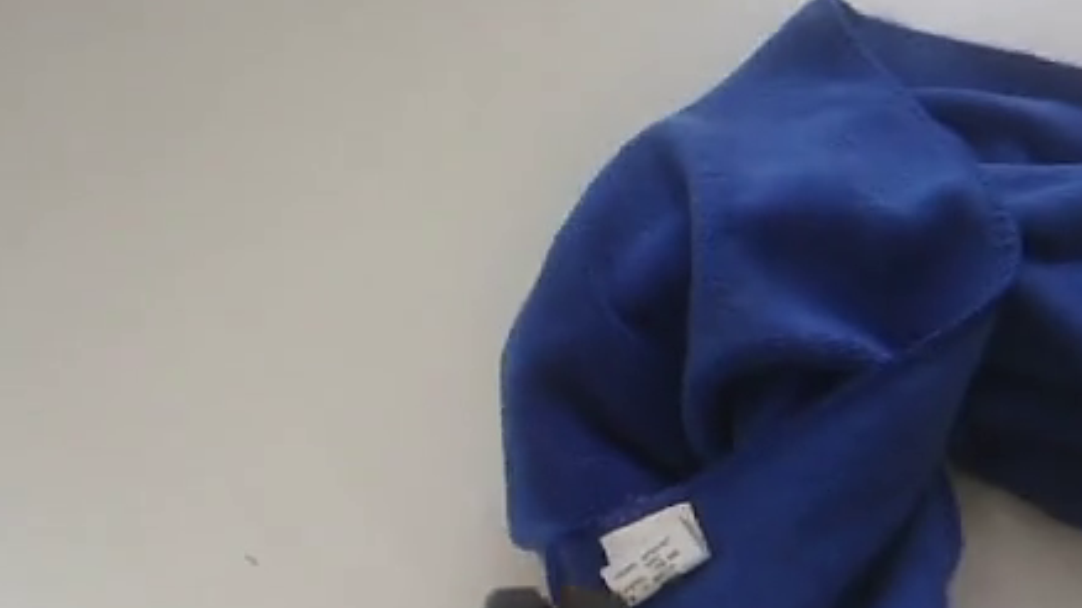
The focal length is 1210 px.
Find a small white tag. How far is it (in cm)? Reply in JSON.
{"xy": [653, 549], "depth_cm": 32.3}
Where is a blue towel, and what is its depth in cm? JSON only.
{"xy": [905, 253], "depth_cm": 32.5}
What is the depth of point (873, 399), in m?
0.315
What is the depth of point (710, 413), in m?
0.326
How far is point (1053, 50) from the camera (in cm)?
40.6
